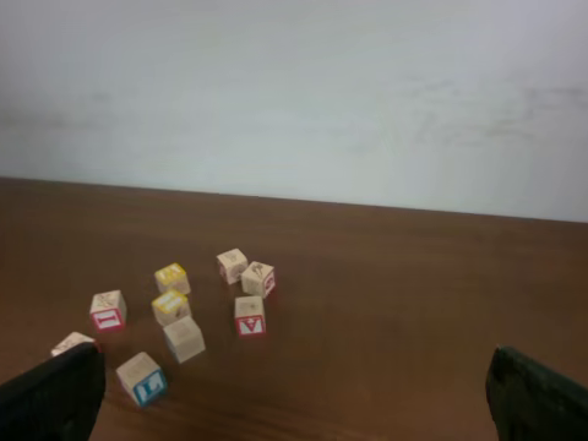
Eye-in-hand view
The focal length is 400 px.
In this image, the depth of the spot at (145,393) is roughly three hundred sixty-nine millimetres.
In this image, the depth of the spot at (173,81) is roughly six hundred forty-three millimetres.
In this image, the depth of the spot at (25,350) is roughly four hundred thirty-eight millimetres.
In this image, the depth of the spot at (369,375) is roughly three hundred eighty-eight millimetres.
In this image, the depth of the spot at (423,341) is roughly four hundred twenty millimetres.
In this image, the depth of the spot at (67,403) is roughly eighty-one millimetres.
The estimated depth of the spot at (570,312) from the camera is four hundred forty-three millimetres.
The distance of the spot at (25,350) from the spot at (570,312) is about six hundred ten millimetres.
